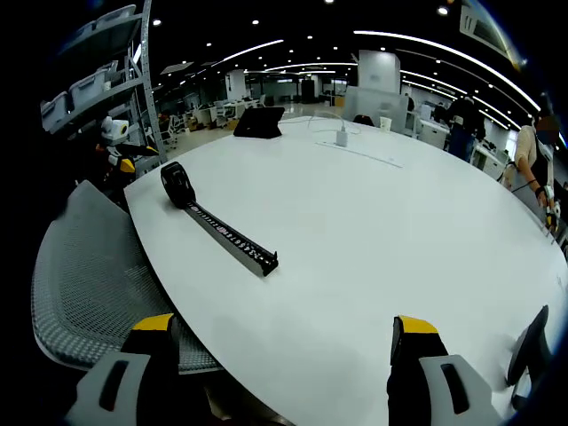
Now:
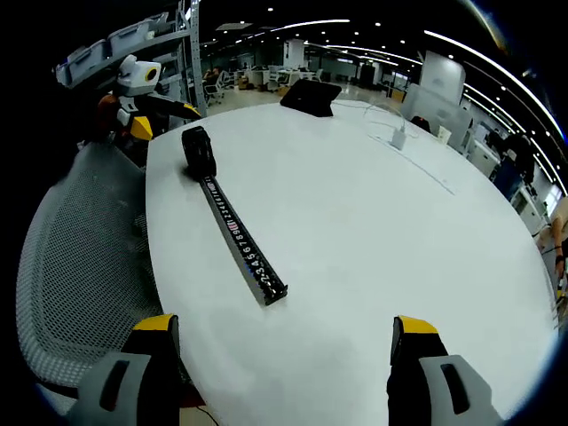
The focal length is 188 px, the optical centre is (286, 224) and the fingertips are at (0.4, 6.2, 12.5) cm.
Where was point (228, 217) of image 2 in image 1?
[216, 225]
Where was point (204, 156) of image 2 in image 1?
[184, 186]
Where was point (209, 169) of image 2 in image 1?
[189, 196]
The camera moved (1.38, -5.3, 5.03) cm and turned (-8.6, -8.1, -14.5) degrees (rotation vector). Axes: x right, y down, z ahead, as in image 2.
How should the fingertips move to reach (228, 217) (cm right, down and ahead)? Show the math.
In image 1: (216, 225)
Lens distortion: small
Corrected for the turn = (216, 225) rotated by (8.6, 8.1, 14.5) degrees = (249, 183)
Parallax in y = 183 − 217 = -34 px
Pixels from centre = 183 − 224 = -41 px
Depth = (focal length × move down − pixels from centre × move ahead) ÷ parallax = (188 × (-5.3) − (-41) × 5.03) ÷ (-34) = (-996.4 − (-206.23)) ÷ (-34) = -790.17 ÷ (-34) = 23.2 cm
Right of the camera ≈ -7.3 cm
Down from the camera ≈ -0.8 cm
Offset = (right, down, depth) − fingertips = (-7.3, -0.8, 23.2) − (0.4, 6.2, 12.5) = (-7.7, -7.0, 10.7) cm
If I closed now, would that point be between the fingertips? no
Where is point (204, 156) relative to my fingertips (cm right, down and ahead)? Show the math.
In image 1: (184, 186)
Lens distortion: too large to triangulate
Depth ≈ 27.6 cm
Right of the camera ≈ -13.5 cm
Down from the camera ≈ -11.2 cm
Offset = (right, down, depth) − fingertips = (-13.5, -11.2, 27.6) − (0.4, 6.2, 12.5) = (-13.9, -17.4, 15.1) cm
If I closed now, would that point be between the fingertips? no
